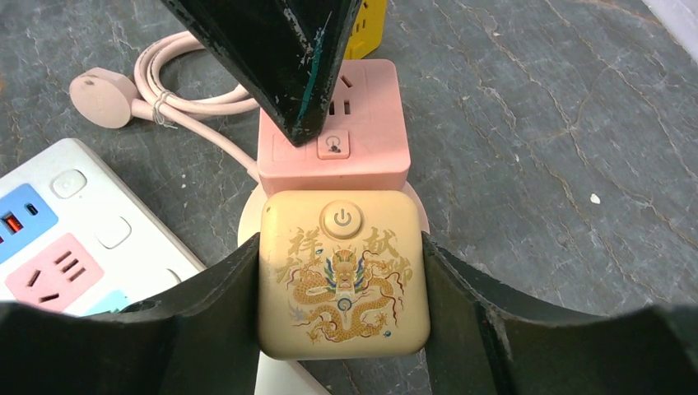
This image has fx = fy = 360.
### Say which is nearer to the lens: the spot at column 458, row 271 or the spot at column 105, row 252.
The spot at column 458, row 271.

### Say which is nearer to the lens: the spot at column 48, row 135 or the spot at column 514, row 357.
The spot at column 514, row 357.

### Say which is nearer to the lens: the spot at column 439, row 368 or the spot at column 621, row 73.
The spot at column 439, row 368.

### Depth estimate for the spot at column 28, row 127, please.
24.2 cm.

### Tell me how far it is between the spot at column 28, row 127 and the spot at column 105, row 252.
14.1 cm.

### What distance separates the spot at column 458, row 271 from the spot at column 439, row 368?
3.5 cm.

